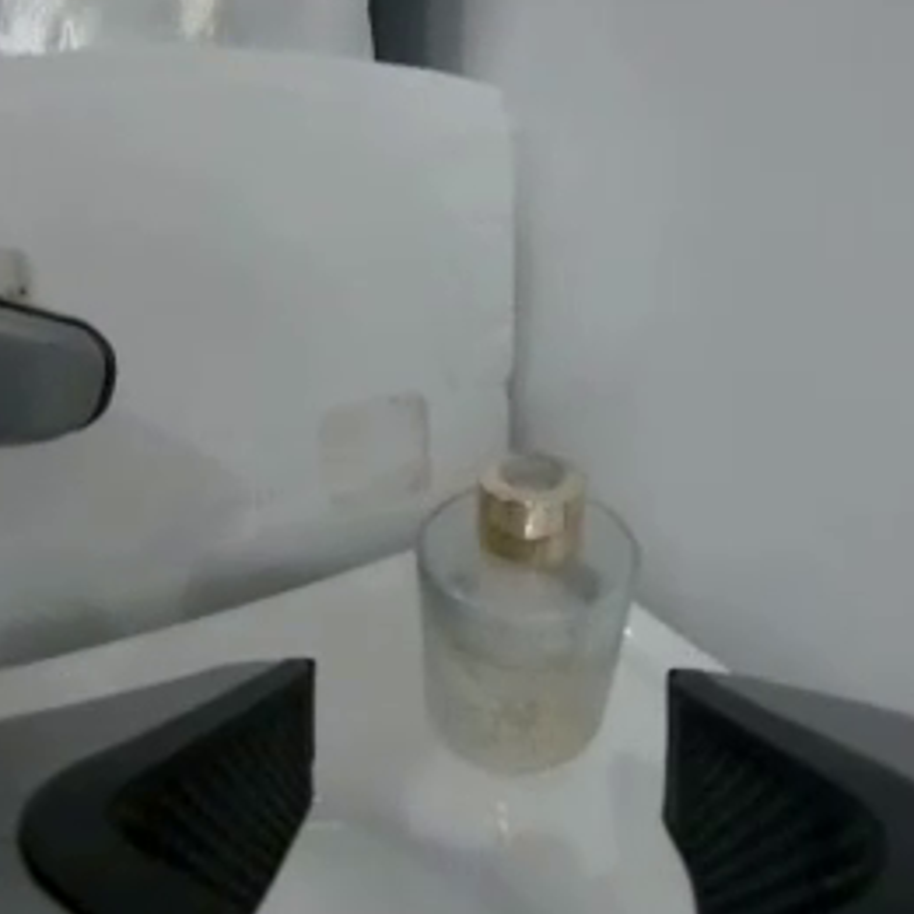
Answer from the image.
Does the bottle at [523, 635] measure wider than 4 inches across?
no

